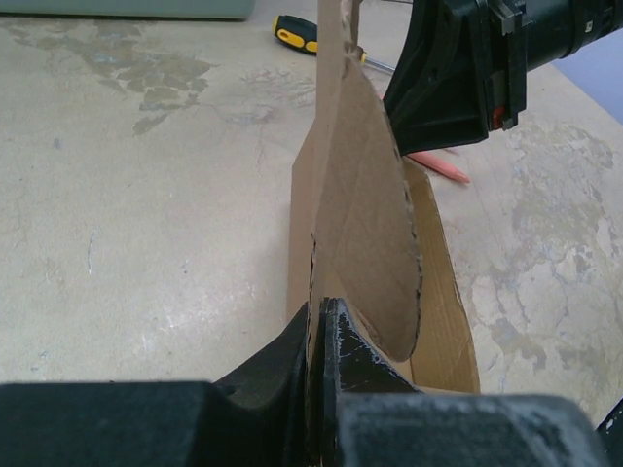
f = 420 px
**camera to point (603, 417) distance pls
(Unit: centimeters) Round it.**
28 centimeters

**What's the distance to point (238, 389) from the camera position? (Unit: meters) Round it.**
0.08 meters

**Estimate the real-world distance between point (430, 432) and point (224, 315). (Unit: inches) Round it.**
10 inches

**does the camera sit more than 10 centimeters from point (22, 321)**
yes

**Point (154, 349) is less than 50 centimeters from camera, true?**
yes

